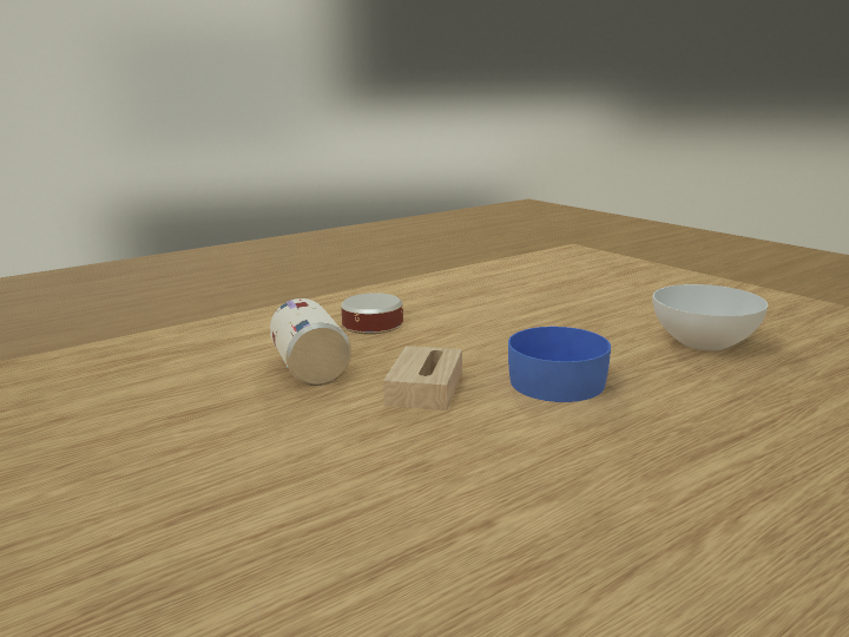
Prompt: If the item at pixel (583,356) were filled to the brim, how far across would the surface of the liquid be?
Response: 108 millimeters

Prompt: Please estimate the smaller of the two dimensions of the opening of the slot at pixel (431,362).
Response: 15 millimeters

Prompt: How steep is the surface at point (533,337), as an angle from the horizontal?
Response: 88°

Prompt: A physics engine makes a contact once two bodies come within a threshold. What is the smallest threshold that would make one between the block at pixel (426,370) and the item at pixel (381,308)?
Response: 126 millimeters

